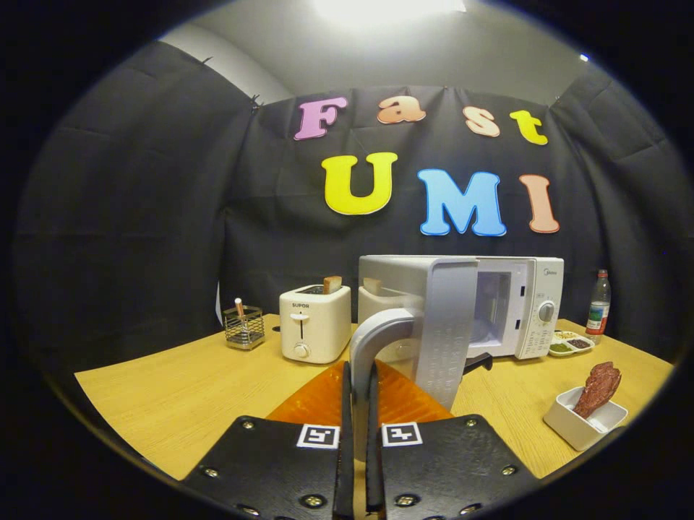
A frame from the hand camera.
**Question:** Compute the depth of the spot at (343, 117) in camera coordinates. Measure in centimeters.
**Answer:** approximately 95.9 centimeters

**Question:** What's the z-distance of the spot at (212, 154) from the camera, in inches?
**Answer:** approximately 33.6 inches

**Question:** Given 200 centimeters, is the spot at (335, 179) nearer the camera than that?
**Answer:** yes

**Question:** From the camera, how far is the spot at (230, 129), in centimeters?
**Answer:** approximately 92.9 centimeters

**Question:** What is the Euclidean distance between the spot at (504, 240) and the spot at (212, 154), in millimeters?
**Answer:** approximately 1285 millimeters

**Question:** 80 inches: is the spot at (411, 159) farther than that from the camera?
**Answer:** no

